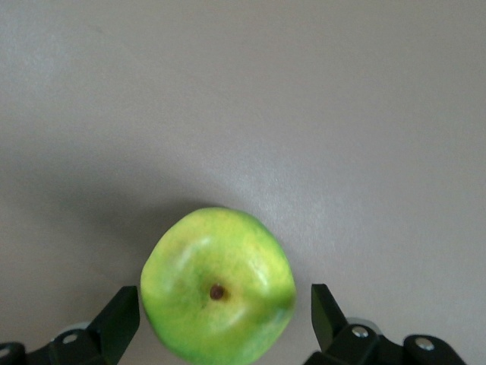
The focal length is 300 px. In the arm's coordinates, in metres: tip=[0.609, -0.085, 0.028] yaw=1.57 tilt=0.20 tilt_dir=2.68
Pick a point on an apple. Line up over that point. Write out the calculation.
Apple: at (218, 285)
Where the gripper would land: (225, 290)
Error right in the picture: about -0.004 m
Error up in the picture: about 0.015 m
Picture right, in the arm's axes = (cos(yaw), sin(yaw)) = (cos(1.57), sin(1.57)) = (0.001, 1.000)
Picture up, in the arm's axes = (-sin(yaw), cos(yaw)) = (-1.000, 0.001)
Move = error right * picture right + error up * picture up = -0.004 * (0.001, 1.000) + 0.015 * (-1.000, 0.001) = (-0.015, -0.004) m
Target = tip + move = (0.609, -0.085) + (-0.015, -0.004) = (0.594, -0.089) m
Distance to move = sqrt((-0.015)^2 + (-0.004)^2) = 0.016 m
Lined up to begin with (within 0.02 m)? 0.016 < 0.02, so yes
